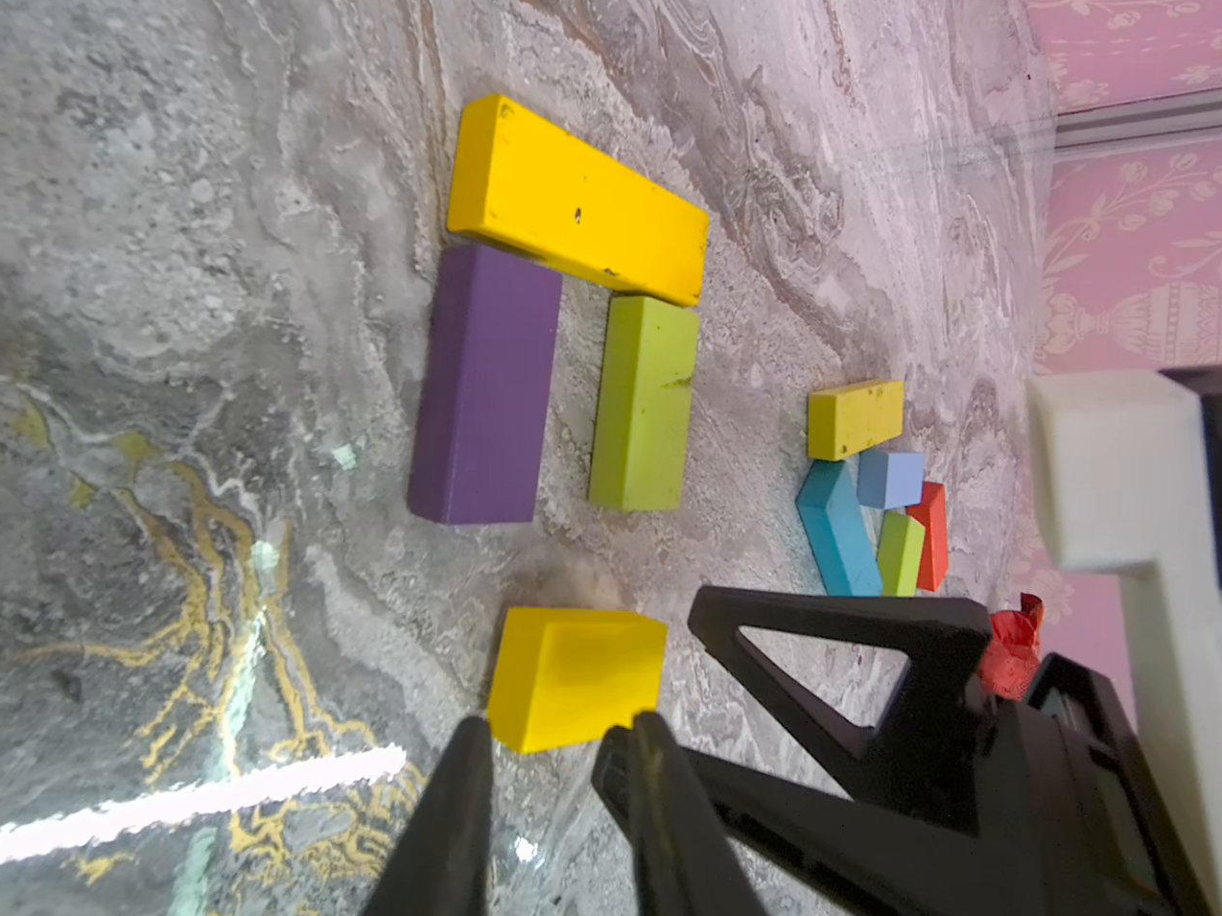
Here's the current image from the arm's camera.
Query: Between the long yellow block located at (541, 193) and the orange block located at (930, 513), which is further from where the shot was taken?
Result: The orange block
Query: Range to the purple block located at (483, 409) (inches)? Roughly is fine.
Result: Around 6 in
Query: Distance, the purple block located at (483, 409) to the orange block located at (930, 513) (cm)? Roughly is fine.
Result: Around 36 cm
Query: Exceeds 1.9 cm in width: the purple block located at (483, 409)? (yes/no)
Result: Yes
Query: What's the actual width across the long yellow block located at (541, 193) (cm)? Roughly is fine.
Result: Around 3 cm
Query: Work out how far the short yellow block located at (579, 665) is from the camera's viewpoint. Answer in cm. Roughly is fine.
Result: Around 17 cm
